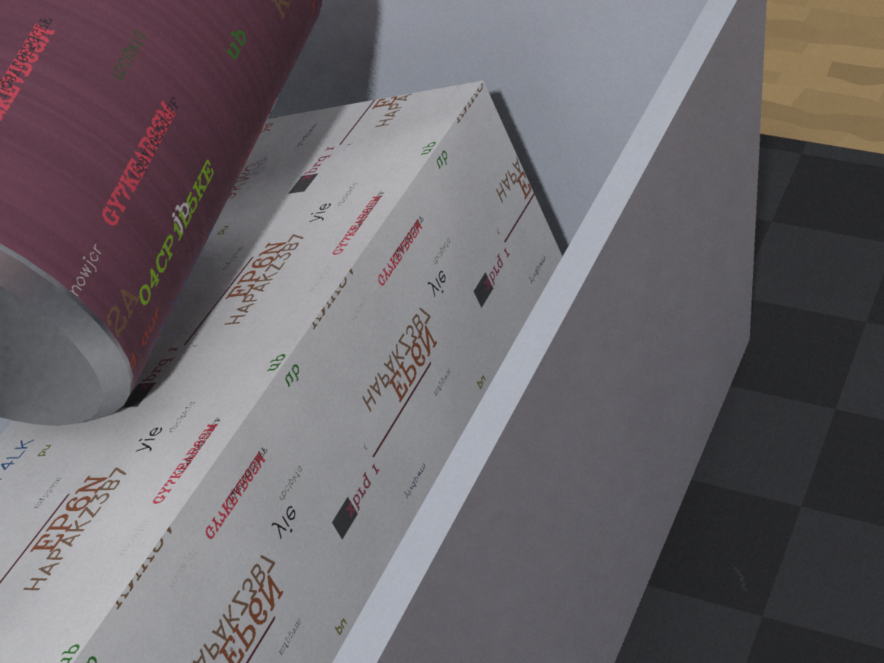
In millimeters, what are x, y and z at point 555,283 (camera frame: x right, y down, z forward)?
(20, -8, 283)

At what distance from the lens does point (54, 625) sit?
11.00 inches

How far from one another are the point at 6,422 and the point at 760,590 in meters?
0.204

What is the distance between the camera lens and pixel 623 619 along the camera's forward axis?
1.209ft

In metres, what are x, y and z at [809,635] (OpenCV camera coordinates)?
(0.083, 0.069, 0.370)

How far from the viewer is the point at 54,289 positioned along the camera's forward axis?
0.939 ft

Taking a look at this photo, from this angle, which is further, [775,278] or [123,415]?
[775,278]

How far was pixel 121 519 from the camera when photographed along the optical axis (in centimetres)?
29.7

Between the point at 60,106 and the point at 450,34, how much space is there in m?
0.140

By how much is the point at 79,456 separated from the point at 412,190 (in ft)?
0.306

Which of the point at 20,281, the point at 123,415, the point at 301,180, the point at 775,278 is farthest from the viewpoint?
the point at 775,278

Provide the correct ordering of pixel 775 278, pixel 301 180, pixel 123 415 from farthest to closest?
1. pixel 775 278
2. pixel 301 180
3. pixel 123 415

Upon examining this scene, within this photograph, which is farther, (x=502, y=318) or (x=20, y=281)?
(x=502, y=318)

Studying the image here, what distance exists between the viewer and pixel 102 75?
11.83 inches

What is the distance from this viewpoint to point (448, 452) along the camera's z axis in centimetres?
36.5

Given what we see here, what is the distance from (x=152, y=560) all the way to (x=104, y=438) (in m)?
0.046

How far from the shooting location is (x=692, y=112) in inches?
13.02

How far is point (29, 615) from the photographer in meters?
0.285

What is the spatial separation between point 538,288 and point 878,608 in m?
0.110

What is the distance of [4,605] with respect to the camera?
0.291m

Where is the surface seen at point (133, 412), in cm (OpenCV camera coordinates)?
(-6.2, 1.6, 32.8)

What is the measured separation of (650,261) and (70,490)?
0.121m
